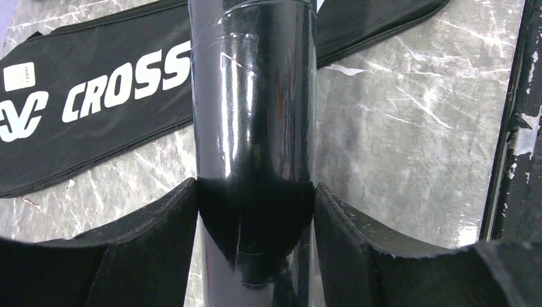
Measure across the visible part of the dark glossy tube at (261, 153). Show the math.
Real span ≈ 5.5 cm
Endpoints: (197, 153), (312, 153)
Span in pixels = 312 − 197 = 115 px
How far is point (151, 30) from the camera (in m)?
0.330
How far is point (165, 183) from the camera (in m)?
0.299
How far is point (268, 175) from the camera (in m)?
0.122
